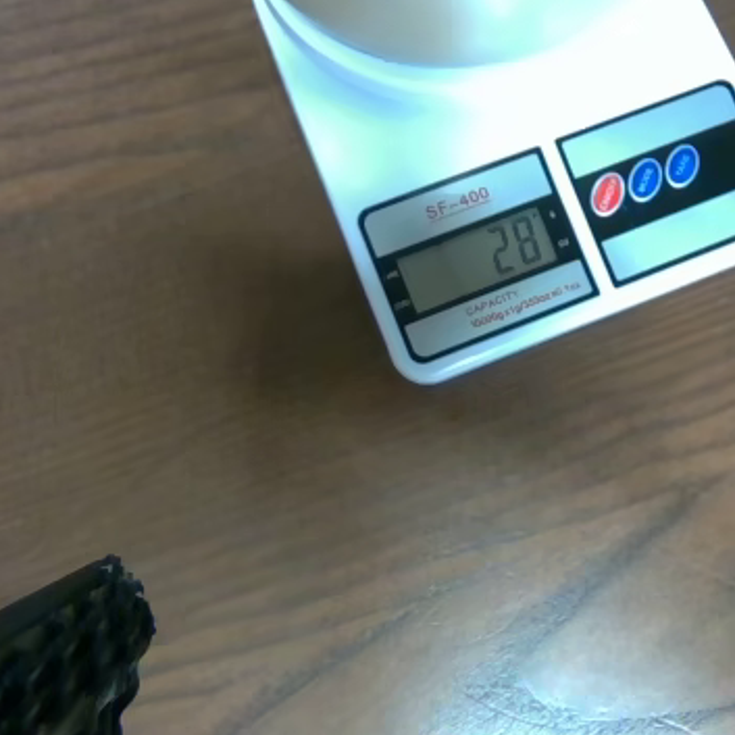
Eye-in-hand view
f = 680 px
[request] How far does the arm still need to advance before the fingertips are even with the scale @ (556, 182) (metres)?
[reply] 0.166 m
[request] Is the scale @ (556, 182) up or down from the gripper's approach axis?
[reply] up
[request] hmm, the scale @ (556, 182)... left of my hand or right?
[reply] right
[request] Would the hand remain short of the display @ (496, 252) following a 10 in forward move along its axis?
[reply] nope
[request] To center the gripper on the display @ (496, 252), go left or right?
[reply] right
